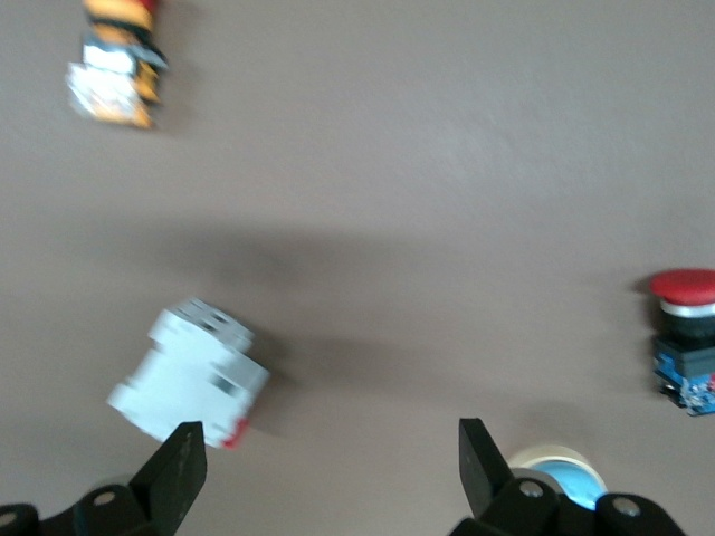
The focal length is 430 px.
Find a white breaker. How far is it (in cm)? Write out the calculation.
Pixel: (190, 375)
Edges: (159, 440), (234, 318)
Apparent span = sqrt((234 - 159)**2 + (440 - 318)**2) = 143 px
Real span ~ 8.4 cm
Depth = focal length * real span / apparent span = 430 * 8.4 / 143 = 25.3 cm
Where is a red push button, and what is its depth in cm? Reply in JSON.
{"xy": [684, 333], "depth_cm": 24.0}
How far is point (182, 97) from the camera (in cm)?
25.8
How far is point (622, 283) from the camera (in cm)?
26.1
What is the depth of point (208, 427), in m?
0.256
